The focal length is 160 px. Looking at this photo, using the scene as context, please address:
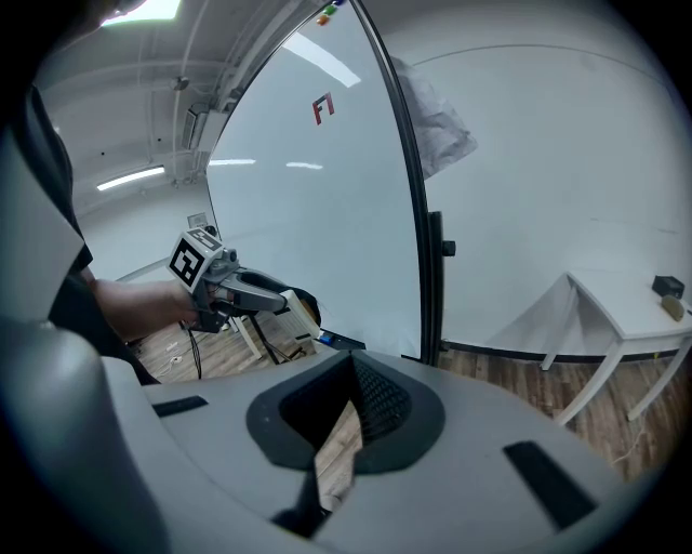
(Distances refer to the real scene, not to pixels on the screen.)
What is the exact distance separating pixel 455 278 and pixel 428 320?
93.7 centimetres

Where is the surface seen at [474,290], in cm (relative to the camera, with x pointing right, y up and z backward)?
(86.7, -12.0, -95.9)

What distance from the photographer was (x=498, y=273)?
0.82 meters

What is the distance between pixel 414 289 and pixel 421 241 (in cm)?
9.1

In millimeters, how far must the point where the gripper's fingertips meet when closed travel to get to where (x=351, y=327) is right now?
341

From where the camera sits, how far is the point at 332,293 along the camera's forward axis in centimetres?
42.9

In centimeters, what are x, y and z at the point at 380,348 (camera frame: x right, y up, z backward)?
(8.3, -19.9, -40.0)

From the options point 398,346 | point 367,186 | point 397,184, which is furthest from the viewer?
point 398,346

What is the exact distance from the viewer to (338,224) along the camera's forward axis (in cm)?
33.0

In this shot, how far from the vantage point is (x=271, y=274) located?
0.61m

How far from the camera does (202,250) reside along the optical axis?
178mm

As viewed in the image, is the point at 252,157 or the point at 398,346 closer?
the point at 398,346

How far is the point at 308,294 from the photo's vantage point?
289mm

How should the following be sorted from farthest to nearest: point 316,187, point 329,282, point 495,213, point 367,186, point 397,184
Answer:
point 495,213, point 329,282, point 316,187, point 367,186, point 397,184

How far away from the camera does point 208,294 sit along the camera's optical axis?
0.19 m

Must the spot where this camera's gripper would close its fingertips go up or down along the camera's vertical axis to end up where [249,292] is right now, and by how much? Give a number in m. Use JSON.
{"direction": "up", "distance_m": 0.025}

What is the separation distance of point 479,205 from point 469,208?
0.203 feet

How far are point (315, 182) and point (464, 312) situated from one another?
1.28 metres

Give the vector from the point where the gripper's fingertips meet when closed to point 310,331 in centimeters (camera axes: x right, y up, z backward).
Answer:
(-6.1, -5.3, -17.5)

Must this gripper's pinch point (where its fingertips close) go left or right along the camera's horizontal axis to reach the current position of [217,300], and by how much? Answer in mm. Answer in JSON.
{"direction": "left", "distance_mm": 195}

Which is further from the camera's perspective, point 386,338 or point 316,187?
point 386,338

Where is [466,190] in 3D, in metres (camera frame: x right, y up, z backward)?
(0.700, 0.487, -0.781)

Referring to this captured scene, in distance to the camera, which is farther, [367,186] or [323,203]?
[323,203]

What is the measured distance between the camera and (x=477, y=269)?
905 mm

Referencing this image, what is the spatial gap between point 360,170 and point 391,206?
0.282 ft

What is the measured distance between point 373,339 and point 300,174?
0.44m

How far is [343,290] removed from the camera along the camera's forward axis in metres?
0.40
